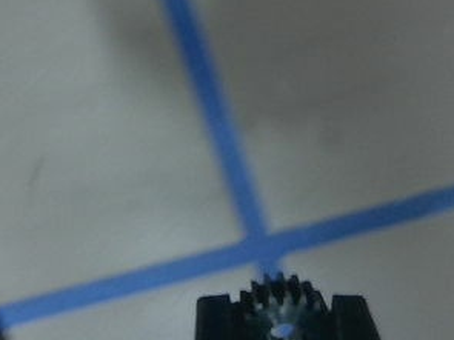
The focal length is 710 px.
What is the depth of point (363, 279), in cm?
27.0
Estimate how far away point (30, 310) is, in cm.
26.8
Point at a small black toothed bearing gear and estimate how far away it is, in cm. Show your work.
Pixel: (285, 326)
Opposite edges: (239, 334), (329, 328)
Span in pixels = sqrt((329 - 239)**2 + (334 - 328)**2) = 90 px
Actual span ~ 1.9 cm
Distance from the camera = focal length * actual span / span in pixels = 710 * 1.9 / 90 = 15.0 cm
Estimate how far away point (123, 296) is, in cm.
26.8
